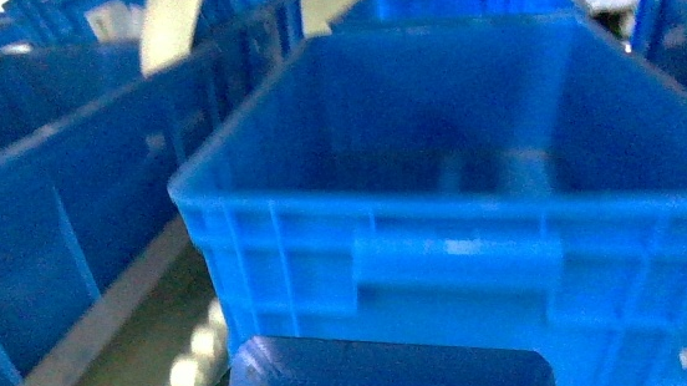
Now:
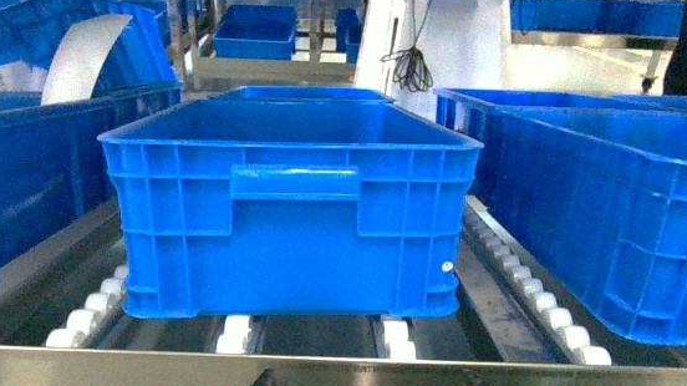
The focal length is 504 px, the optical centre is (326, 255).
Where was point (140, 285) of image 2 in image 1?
hidden
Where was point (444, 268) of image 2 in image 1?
[684, 359]
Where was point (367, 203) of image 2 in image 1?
[568, 281]
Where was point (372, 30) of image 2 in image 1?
out of view
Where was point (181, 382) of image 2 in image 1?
out of view
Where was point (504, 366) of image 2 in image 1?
out of view
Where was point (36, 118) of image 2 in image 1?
[122, 107]
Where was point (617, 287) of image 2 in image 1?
out of view
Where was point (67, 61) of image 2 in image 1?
[161, 3]
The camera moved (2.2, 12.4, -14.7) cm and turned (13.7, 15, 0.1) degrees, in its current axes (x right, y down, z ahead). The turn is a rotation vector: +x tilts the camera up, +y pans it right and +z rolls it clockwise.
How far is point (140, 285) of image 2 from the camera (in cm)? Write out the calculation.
Same point in image 1: hidden, so can't triangulate
Estimated depth: about 44.9 cm
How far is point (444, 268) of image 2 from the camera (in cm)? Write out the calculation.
Same point in image 1: (684, 359)
Lens distortion: small
With the camera's turn undone = (684, 359) rotated by (-13.7, -15, -0.1) degrees = (531, 469)
Parallax in y = 469 - 268 = 201 px
Pixels from centre = 469 - 255 = 214 px
Depth = (focal length * move down - pixels from centre * move ahead) / parallax = (504 * 12.4 - 214 * (-14.7)) / 201 = (6249.6 - (-3145.8)) / 201 = 9395.4 / 201 = 46.7 cm
